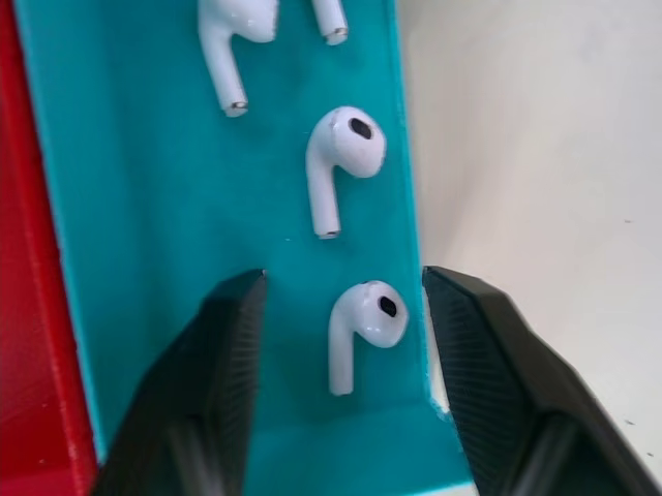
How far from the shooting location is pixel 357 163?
10.2cm

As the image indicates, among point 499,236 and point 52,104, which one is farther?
point 499,236

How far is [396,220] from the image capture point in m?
0.117

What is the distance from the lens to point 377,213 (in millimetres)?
116

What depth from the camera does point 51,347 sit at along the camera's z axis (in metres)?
0.087

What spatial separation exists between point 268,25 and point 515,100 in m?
0.083

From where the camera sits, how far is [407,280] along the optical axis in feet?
0.392

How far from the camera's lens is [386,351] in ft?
0.396

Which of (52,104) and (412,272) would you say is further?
(412,272)

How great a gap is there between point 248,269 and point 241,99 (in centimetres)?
4.5

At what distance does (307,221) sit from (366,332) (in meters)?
0.034

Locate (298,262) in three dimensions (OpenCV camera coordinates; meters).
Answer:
(-0.007, 0.004, 0.113)

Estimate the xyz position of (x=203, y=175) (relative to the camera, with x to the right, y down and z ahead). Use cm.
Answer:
(-3.3, -2.0, 11.0)

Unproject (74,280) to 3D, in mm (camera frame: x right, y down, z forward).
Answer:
(-50, 7, 81)

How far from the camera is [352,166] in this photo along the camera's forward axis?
0.340ft

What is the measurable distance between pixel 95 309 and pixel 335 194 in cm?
6.4

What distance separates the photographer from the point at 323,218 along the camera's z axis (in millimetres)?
108

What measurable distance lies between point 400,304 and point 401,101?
0.058 meters

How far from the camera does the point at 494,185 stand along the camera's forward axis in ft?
0.434

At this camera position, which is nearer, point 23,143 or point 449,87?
point 23,143

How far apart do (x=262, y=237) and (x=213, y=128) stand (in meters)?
0.032
